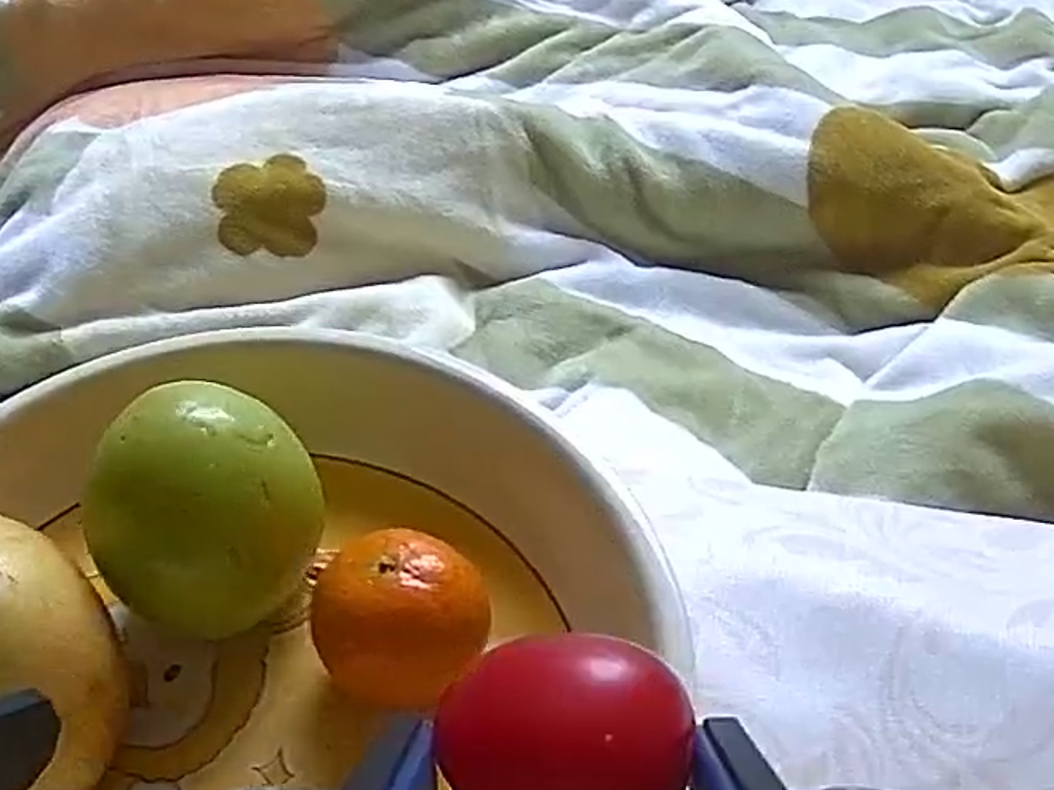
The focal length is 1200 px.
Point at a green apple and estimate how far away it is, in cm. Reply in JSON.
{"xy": [205, 507], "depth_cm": 23.1}
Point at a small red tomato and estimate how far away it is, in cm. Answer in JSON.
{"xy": [560, 738], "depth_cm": 13.4}
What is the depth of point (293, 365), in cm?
27.9
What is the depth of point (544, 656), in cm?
14.1
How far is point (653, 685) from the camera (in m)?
0.14
